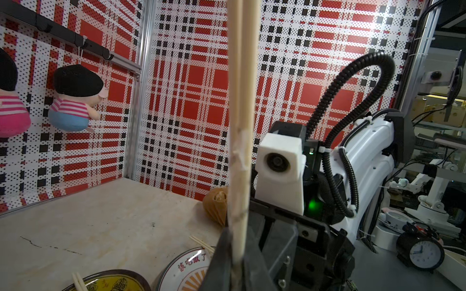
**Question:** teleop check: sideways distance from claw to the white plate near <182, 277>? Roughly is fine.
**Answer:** left by 4 in

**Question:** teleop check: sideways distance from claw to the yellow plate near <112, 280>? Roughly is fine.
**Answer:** left by 9 in

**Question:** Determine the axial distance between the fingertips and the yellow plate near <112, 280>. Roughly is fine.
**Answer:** 4 in

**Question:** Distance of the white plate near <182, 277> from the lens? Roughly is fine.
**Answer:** 13 in

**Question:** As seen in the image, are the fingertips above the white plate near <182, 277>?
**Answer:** yes

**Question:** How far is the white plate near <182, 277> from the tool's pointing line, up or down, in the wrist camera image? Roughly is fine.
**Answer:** down by 11 in

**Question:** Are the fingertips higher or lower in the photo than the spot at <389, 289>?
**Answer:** higher

